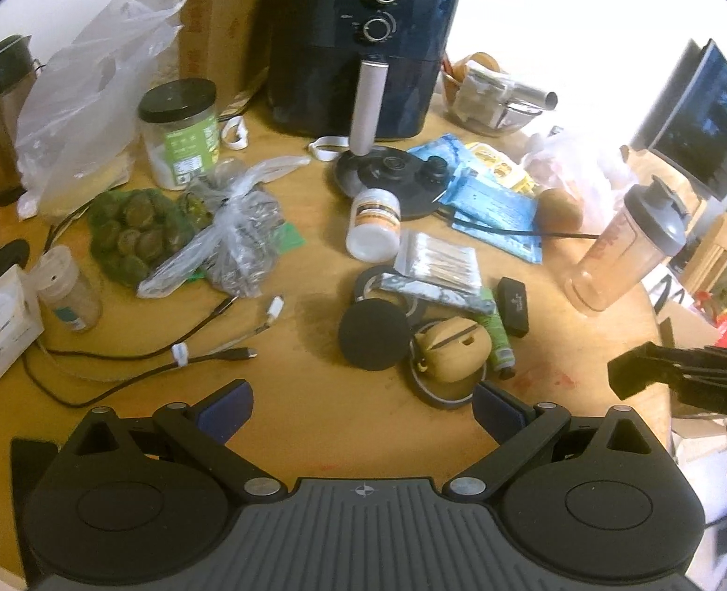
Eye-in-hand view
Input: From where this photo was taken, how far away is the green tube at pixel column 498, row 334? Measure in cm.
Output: 30.0 cm
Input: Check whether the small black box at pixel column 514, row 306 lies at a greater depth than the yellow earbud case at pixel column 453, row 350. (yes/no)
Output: yes
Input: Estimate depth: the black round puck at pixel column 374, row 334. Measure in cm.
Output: 24.8 cm
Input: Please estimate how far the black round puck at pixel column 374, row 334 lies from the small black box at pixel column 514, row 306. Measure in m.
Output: 0.169 m
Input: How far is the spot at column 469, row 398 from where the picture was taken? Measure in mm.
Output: 272 mm
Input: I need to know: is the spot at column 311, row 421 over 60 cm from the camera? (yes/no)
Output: no
